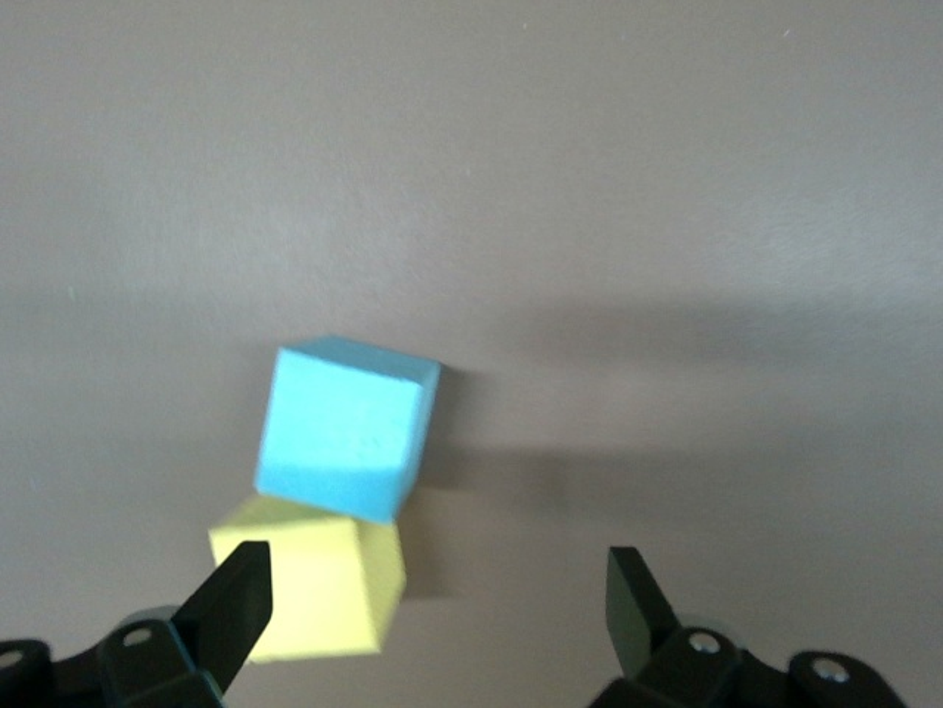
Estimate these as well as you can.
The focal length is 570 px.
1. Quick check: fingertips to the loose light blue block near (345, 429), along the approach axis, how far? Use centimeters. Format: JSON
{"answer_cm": 7.0}
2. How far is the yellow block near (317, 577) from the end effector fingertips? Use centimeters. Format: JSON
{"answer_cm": 9.8}
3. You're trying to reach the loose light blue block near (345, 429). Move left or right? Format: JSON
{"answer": "left"}
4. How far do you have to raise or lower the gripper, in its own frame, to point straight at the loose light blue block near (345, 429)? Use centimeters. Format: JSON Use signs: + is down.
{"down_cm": -2.8}
